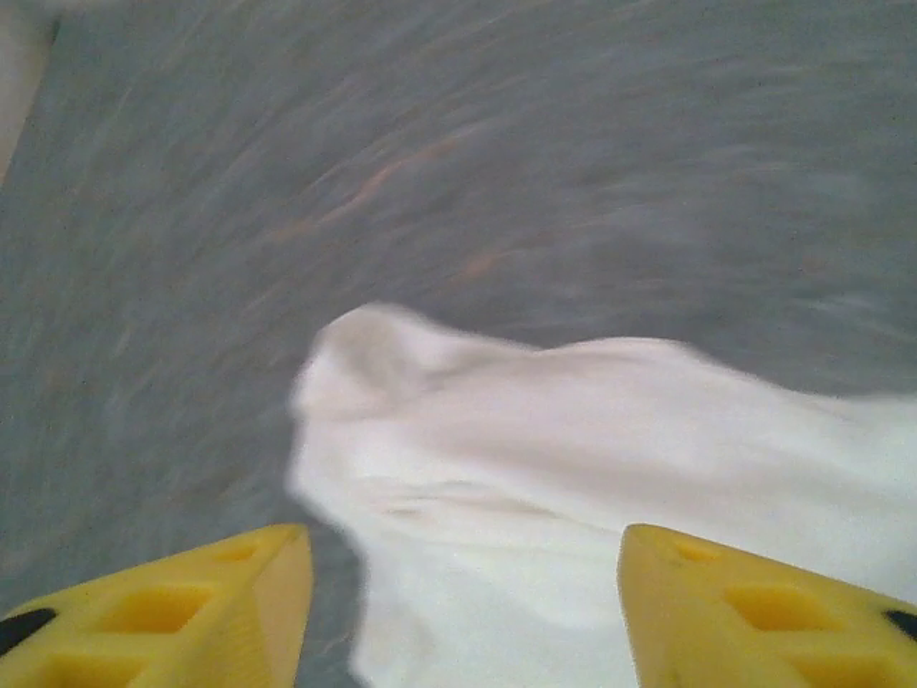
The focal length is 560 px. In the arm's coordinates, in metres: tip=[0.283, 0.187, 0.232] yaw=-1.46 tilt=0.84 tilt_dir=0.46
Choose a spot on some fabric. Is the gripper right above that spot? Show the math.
Fabric: pixel (482, 469)
Where the gripper would land: (596, 535)
Gap right in the picture ≈ -0.042 m
Gap up in the picture ≈ 0.027 m
Picture right, in the arm's axes = (cos(yaw), sin(yaw)) = (cos(-1.46), sin(-1.46)) = (0.111, -0.994)
Picture up, in the arm's axes = (-sin(yaw), cos(yaw)) = (0.994, 0.111)
Move = gap right · picture right + gap up · picture up = -0.042 · (0.111, -0.994) + 0.027 · (0.994, 0.111) = (0.022, 0.045) m
Goal = tip + move = (0.283, 0.187) + (0.022, 0.045) = (0.305, 0.232) m
Length of the move = √(0.022² + 0.045²) = 0.050 m
Lined up (within 0.02 m)? 0.050 ≥ 0.02, so no
